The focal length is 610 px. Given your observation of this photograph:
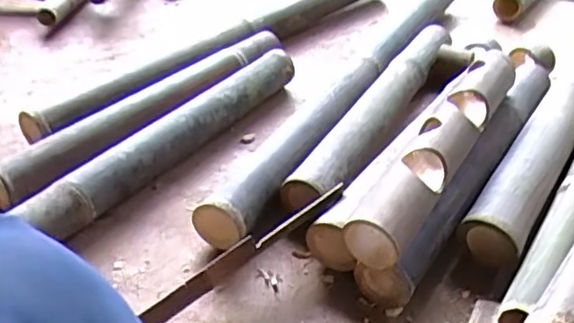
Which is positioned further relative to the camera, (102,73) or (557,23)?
(557,23)

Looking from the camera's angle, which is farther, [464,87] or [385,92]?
[385,92]

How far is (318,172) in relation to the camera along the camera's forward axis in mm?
865

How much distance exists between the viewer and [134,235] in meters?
0.841

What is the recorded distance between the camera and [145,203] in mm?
897

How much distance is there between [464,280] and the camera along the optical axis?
2.647 ft

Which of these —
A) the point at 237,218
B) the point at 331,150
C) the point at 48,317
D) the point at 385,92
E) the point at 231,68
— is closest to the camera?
the point at 48,317

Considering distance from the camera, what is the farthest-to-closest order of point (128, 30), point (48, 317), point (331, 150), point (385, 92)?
point (128, 30), point (385, 92), point (331, 150), point (48, 317)

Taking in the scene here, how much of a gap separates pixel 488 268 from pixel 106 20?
0.983 metres

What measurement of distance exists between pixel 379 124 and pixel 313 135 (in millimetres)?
121

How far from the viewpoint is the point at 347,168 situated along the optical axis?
0.885 metres

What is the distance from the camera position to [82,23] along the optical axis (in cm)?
129.9

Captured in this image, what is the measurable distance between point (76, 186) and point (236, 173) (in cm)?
26.2

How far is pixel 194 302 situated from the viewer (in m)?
0.756

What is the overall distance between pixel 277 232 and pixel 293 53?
609mm

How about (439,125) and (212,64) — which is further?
(212,64)

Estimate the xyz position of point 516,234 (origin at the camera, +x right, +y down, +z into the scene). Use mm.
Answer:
(293, 93, 776)

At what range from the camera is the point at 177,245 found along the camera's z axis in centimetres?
83.0

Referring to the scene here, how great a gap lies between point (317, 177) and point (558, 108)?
1.434 feet

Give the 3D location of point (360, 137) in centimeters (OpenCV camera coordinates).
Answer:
(11.4, -3.8, 95.0)

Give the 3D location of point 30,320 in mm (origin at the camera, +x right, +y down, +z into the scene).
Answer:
(-81, 50, 191)

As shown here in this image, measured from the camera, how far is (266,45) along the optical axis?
3.992ft

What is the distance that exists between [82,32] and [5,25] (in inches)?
6.77
